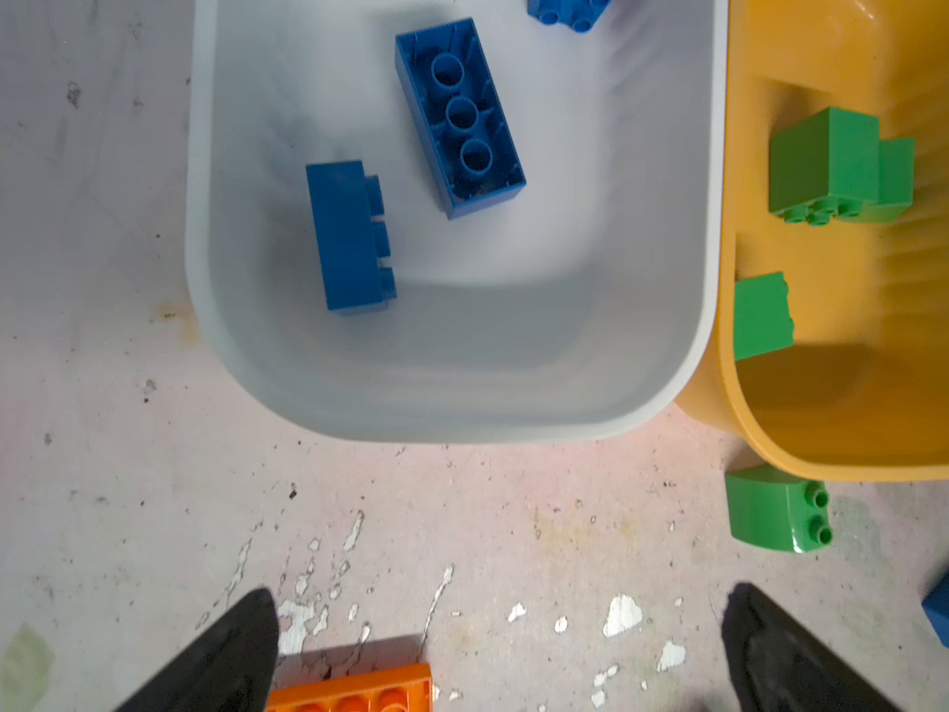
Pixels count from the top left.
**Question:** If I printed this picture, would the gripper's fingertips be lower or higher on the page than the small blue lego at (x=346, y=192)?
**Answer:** lower

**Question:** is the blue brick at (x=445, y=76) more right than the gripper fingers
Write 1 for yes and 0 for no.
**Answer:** 0

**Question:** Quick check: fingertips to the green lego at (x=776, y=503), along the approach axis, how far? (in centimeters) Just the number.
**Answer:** 9.6

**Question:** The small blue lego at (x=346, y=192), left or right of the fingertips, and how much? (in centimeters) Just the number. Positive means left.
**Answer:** +5.2

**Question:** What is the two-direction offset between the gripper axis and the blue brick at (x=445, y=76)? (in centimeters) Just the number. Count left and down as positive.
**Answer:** [+2.0, -9.2]

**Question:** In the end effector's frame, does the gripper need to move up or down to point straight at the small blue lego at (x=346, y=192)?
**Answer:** up

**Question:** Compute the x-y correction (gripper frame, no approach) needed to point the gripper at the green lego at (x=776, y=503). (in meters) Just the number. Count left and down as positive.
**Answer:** [-0.132, +0.075]

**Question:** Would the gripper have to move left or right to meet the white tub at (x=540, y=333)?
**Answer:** right

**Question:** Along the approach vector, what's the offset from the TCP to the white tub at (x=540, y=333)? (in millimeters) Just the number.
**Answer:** 123

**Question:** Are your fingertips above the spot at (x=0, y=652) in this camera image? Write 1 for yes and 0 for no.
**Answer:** 1

